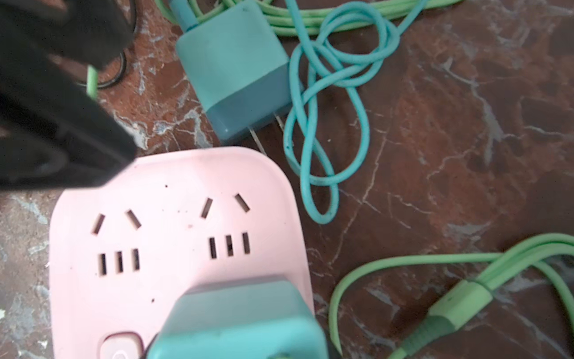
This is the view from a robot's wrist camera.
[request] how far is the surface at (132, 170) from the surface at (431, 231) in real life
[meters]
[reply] 0.137
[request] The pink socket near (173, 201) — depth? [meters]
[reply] 0.110
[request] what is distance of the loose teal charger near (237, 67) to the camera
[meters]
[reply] 0.122
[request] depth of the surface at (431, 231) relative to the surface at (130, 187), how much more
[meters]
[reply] 0.047
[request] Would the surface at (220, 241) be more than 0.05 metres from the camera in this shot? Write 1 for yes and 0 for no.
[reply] 1
